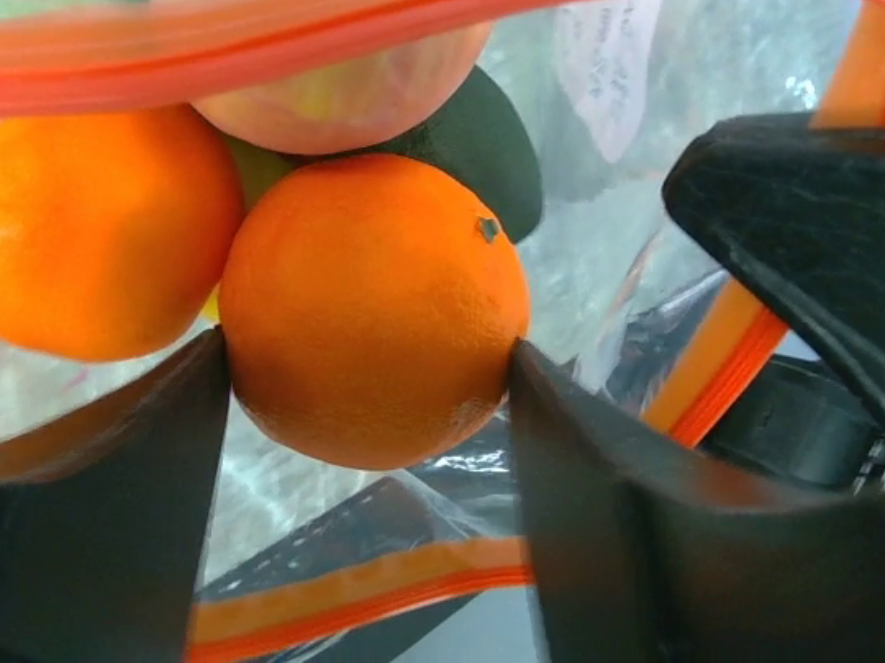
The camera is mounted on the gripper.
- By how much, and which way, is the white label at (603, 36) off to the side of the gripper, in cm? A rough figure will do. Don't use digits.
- right four centimetres
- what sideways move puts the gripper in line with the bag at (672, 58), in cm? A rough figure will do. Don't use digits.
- right seventeen centimetres
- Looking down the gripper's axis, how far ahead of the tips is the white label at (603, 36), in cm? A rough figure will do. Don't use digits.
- two centimetres
